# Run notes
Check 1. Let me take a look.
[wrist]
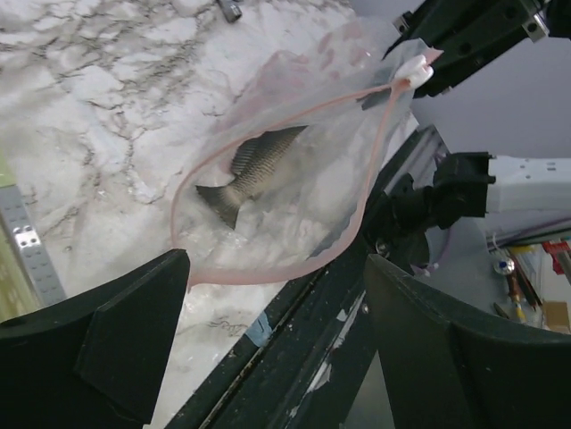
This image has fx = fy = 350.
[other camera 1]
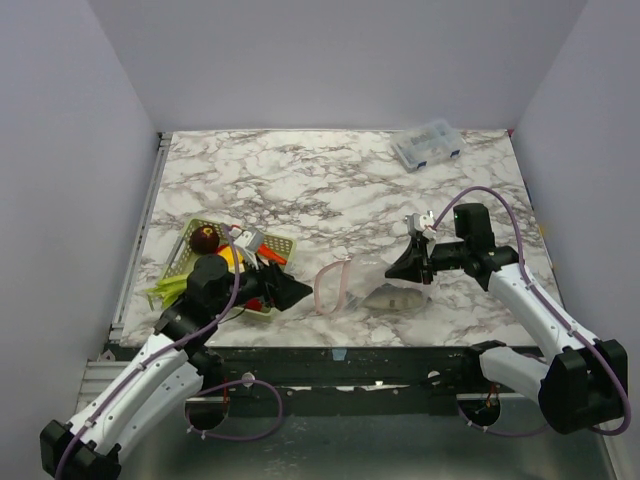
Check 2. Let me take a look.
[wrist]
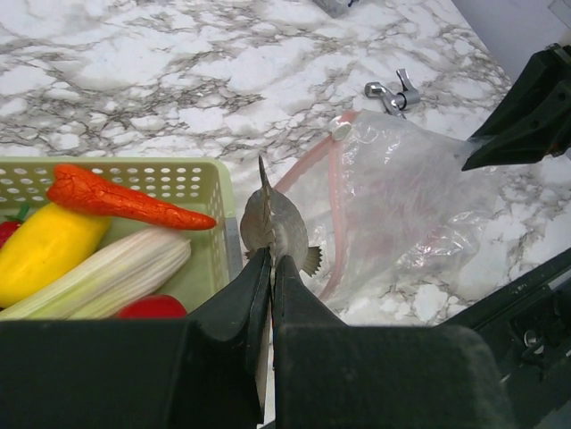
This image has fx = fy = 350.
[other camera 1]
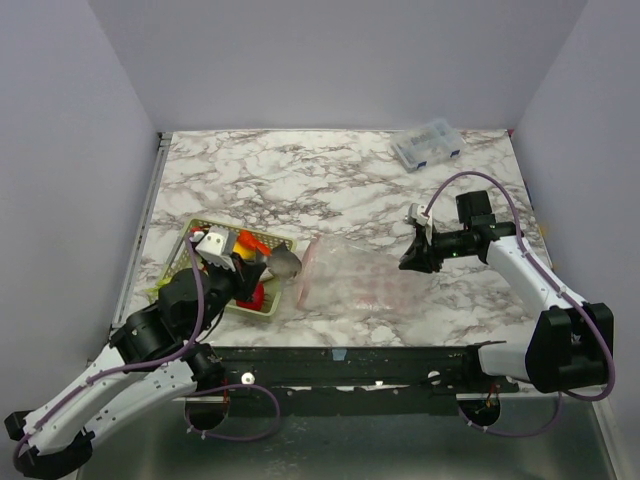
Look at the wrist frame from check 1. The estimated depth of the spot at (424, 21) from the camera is 26 centimeters.
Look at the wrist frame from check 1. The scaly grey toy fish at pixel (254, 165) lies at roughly 40 centimeters from the camera.
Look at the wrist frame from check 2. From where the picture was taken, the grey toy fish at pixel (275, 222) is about 15 centimeters away.
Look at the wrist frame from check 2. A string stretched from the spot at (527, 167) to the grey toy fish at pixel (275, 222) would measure 65 centimeters.
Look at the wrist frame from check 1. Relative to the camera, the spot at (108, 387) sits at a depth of 9 centimeters.
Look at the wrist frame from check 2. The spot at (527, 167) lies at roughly 62 centimeters from the camera.
